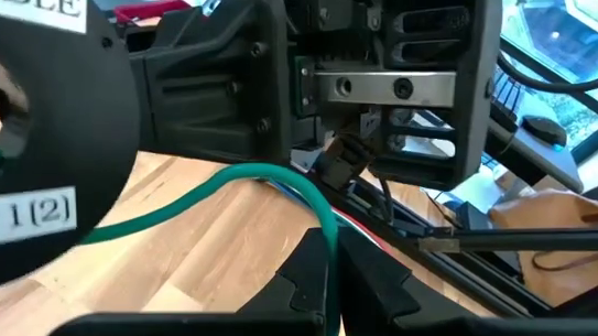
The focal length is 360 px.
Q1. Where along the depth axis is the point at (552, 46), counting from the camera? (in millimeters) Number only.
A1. 2976

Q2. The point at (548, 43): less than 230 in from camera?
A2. Yes

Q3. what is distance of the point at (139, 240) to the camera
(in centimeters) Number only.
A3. 31.8

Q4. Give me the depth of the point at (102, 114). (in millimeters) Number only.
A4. 76

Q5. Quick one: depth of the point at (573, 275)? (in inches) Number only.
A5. 40.4

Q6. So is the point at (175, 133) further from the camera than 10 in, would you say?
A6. No

